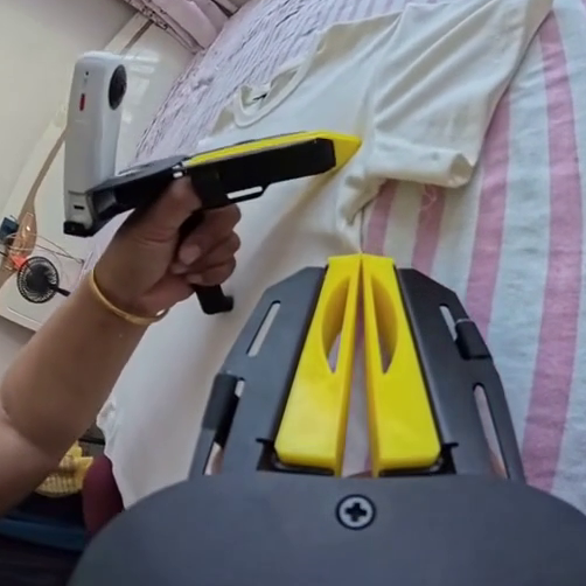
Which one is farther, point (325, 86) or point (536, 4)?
point (325, 86)

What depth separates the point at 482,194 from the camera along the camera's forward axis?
0.157m

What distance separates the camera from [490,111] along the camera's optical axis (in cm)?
15.8

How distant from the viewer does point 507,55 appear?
0.505ft

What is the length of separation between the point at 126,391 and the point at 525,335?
620 millimetres

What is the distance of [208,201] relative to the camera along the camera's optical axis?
231 mm

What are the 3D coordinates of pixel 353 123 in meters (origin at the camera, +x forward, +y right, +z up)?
(0.268, 0.051, 0.154)

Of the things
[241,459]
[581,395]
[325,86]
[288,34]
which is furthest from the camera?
[288,34]

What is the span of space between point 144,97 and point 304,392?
2525 mm

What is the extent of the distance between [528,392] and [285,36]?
0.824 m

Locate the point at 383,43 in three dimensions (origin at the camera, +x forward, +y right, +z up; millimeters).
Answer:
(289, 90, 277)

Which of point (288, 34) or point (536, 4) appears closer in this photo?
point (536, 4)

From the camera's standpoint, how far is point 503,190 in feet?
0.482

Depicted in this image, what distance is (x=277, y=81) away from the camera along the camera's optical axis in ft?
1.543

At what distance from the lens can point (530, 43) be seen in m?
0.147

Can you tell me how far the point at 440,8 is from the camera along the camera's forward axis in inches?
8.87

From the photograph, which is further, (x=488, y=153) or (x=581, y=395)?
(x=488, y=153)

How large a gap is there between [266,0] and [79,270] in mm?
1758

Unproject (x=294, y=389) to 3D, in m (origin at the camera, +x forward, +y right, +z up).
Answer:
(0.076, 0.000, -0.023)

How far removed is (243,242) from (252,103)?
1.121 ft

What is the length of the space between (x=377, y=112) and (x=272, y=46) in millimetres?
625

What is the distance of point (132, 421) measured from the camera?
48.9 centimetres

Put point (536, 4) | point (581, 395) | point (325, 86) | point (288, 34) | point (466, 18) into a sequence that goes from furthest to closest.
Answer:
point (288, 34) > point (325, 86) > point (466, 18) > point (536, 4) > point (581, 395)
